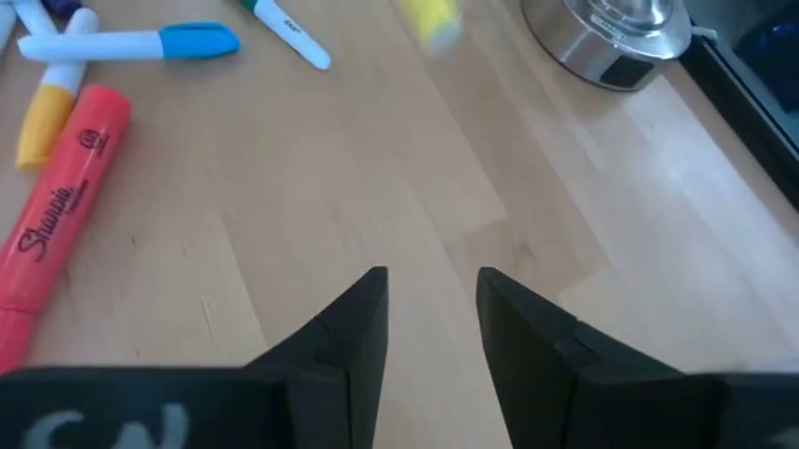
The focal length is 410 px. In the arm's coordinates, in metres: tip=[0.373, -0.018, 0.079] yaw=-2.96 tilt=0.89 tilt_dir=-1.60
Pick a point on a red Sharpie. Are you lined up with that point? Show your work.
Red Sharpie: at (56, 231)
Going straight down, the gripper lands at: (376, 351)
Error right in the image ≈ -0.121 m
Error up in the image ≈ 0.030 m
Image right, in the arm's axes = (cos(yaw), sin(yaw)) = (cos(-2.96), sin(-2.96)) = (-0.984, -0.181)
Image up, in the arm's axes = (-sin(yaw), cos(yaw)) = (0.181, -0.984)
Move = error right × image right + error up × image up = -0.121 × (-0.984, -0.181) + 0.030 × (0.181, -0.984) = (0.124, -0.008) m
New position = tip + move = (0.373, -0.018) + (0.124, -0.008) = (0.497, -0.026) m
Length of the move = √(0.124² + (-0.008)²) = 0.124 m
Lined up (within 0.02 m)? 0.124 ≥ 0.02, so no
